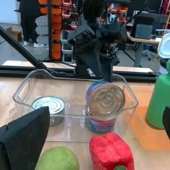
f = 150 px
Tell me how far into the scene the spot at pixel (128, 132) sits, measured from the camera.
Roughly 38.0 centimeters.
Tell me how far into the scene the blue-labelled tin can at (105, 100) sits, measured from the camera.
Roughly 33.5 centimeters.
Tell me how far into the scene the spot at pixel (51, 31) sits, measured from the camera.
Roughly 251.1 centimeters.
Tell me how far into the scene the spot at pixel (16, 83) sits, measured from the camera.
Roughly 56.5 centimeters.
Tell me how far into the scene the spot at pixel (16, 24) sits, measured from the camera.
Roughly 490.7 centimeters.
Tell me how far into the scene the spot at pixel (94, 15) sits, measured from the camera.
Roughly 36.9 centimeters.
